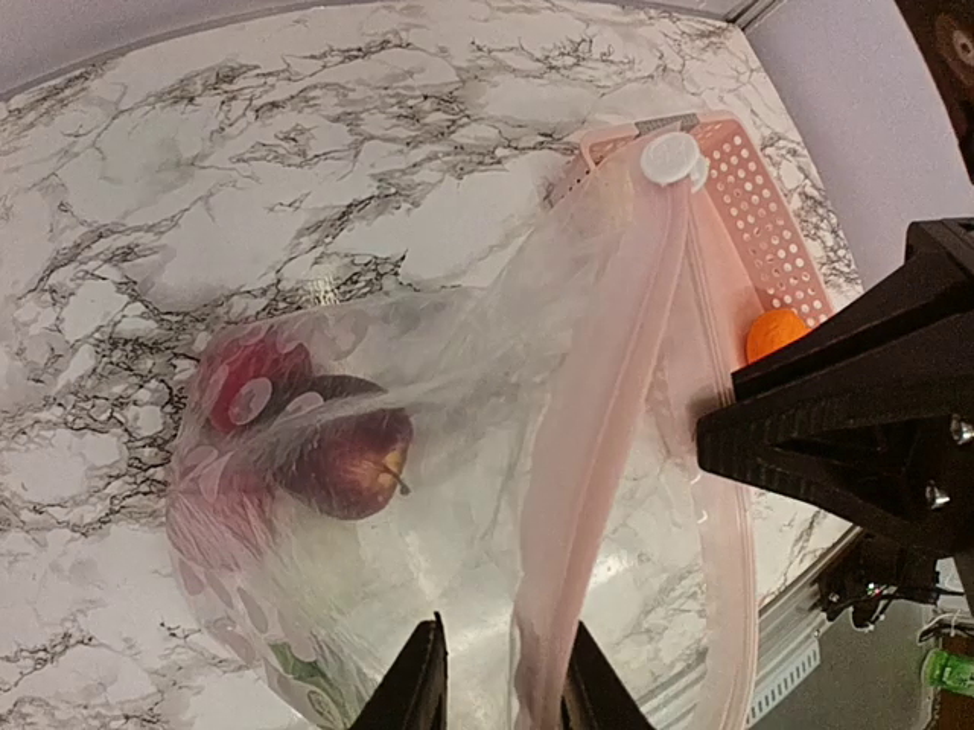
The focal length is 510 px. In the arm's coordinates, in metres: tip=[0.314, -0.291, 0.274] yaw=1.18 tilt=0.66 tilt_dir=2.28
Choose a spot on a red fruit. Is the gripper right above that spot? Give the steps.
Red fruit: at (251, 373)
Going straight down, the gripper lands at: (501, 641)
Gap right in the image ≈ -0.087 m
Gap up in the image ≈ 0.091 m
Image right, in the arm's axes = (cos(yaw), sin(yaw)) = (cos(1.18), sin(1.18)) = (0.381, 0.925)
Image up, in the arm's axes = (-sin(yaw), cos(yaw)) = (-0.925, 0.381)
Move = gap right × image right + gap up × image up = -0.087 × (0.381, 0.925) + 0.091 × (-0.925, 0.381) = (-0.117, -0.046) m
Goal = tip + move = (0.314, -0.291) + (-0.117, -0.046) = (0.197, -0.337) m
Distance to move = √((-0.117)² + (-0.046)²) = 0.126 m
Lined up (within 0.02 m)? 0.126 ≥ 0.02, so no
